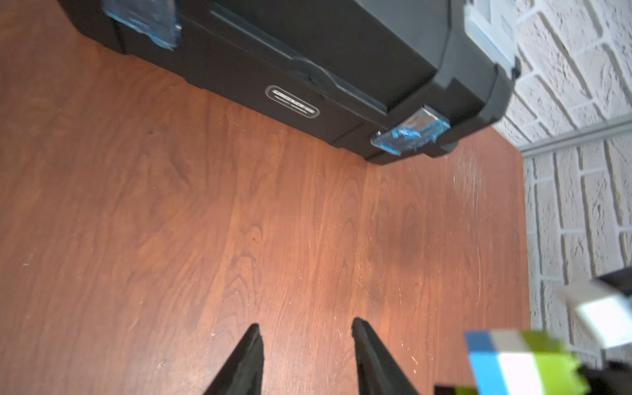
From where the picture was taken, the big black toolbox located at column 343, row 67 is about 185 millimetres away.
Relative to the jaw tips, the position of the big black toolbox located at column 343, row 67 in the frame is higher.
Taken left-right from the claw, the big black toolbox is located 26 millimetres to the right.
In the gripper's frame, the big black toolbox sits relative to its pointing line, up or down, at 97 millimetres up.
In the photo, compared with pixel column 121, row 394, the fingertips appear higher.
